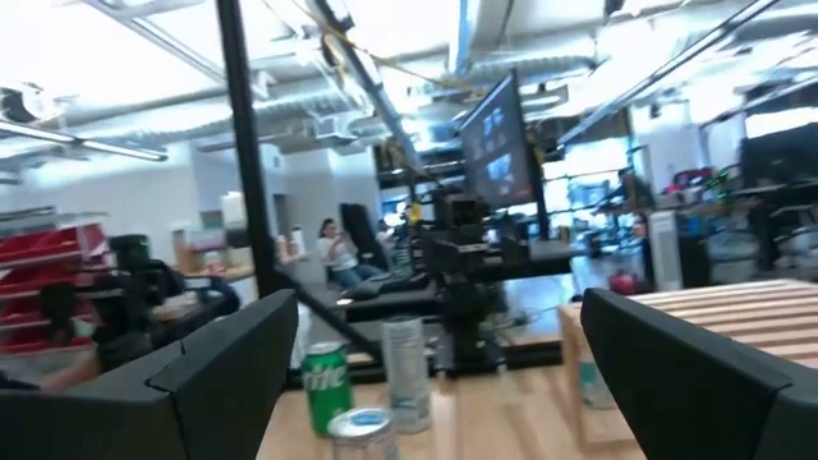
**In camera-relative terms, what left/right, up/down and forward/back movement carries the slim can at x=401, y=339 to the position of the green aluminium soda can at x=327, y=387? No need to be exact.**
10 centimetres to the left, then 7 centimetres down, then 2 centimetres forward.

**Estimate the width of the slim can at x=401, y=339: is it below 4 centimetres?**
Nope.

